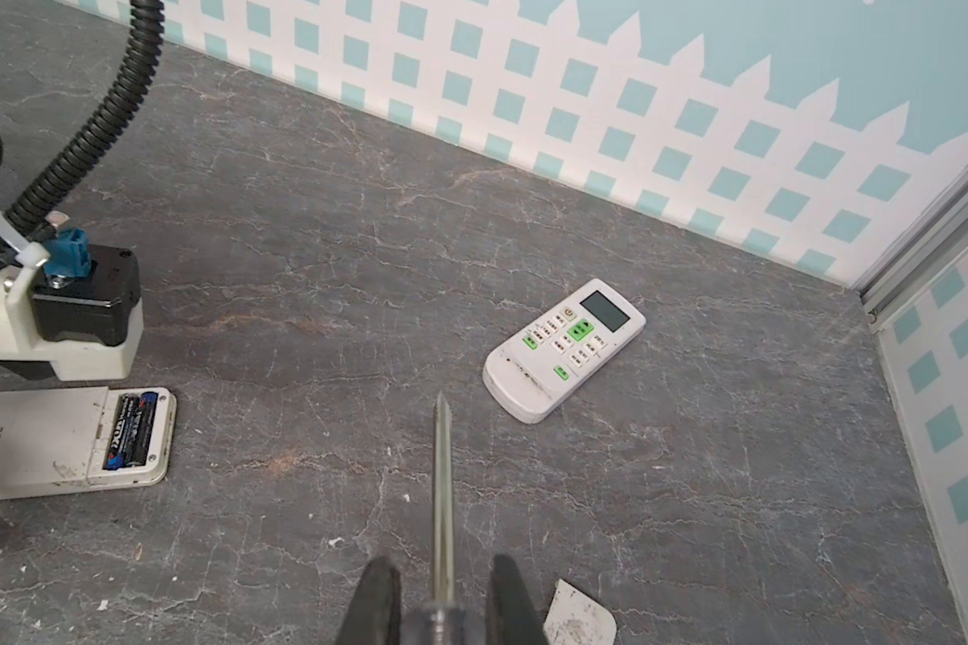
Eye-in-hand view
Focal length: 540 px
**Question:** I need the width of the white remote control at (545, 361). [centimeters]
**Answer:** Somewhere near 5.4cm.

